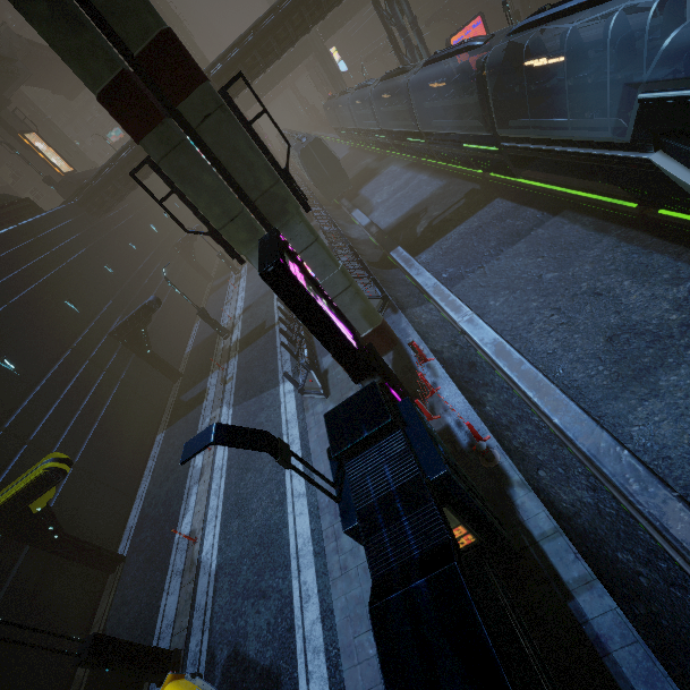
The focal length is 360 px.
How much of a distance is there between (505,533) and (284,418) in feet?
29.8

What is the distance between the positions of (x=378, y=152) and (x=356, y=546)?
127 feet

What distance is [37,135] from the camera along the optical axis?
30.7 m

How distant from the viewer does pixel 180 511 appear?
542 inches

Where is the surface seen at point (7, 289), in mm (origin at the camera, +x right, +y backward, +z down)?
(-16221, -17231, -2663)

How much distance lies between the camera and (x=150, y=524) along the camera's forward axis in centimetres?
1440

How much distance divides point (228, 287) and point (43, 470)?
23.8m

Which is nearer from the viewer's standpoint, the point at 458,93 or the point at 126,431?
the point at 458,93

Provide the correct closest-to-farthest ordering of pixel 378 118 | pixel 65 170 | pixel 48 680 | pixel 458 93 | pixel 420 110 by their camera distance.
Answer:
pixel 48 680
pixel 458 93
pixel 420 110
pixel 378 118
pixel 65 170

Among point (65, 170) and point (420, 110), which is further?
point (65, 170)

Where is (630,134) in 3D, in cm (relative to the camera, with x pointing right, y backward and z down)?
(718, -924, -530)

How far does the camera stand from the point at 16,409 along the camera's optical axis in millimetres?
14575

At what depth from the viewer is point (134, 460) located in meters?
17.9

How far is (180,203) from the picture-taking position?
156 ft

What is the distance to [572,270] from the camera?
12069 millimetres

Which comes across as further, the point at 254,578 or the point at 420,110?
the point at 420,110

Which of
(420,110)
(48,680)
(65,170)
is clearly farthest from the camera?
(65,170)

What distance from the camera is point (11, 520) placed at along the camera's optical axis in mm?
11320

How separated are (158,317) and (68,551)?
17.3m

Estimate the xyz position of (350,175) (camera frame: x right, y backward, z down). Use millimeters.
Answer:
(578, -38942, -18202)

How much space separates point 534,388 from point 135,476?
58.4 ft

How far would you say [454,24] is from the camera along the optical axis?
1642 inches

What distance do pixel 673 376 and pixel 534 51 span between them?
1200 cm
